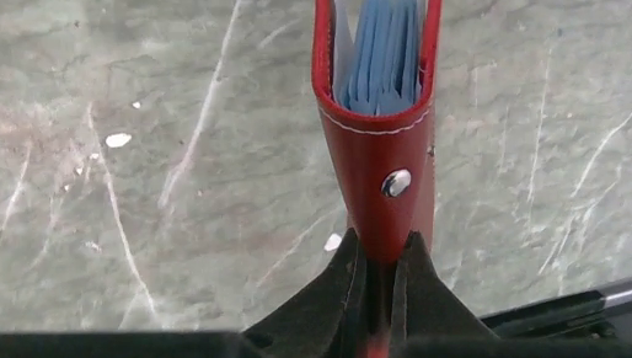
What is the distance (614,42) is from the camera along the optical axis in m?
0.262

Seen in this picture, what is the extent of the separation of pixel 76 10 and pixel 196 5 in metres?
0.038

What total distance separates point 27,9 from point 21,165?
0.056 m

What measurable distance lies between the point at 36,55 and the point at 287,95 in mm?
87

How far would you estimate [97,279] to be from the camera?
240 mm

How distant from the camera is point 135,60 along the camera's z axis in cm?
20.6

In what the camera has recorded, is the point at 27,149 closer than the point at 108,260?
Yes

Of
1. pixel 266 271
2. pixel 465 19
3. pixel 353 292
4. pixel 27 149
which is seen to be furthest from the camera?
pixel 266 271

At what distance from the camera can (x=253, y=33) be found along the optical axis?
213 millimetres

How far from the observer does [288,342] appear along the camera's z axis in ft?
0.246

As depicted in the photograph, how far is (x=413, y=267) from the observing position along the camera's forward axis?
109mm

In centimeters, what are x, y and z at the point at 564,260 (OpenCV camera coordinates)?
(16.1, 5.3, 32.5)

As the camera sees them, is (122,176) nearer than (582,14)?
Yes

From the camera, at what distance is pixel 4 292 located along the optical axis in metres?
0.231

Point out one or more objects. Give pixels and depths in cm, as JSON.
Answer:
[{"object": "dark-red card holder", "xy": [383, 147], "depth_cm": 9.5}]

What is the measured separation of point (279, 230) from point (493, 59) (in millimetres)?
130

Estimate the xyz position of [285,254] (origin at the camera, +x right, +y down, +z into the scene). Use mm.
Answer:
(-13, 36, 261)

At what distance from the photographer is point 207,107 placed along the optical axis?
0.722 feet
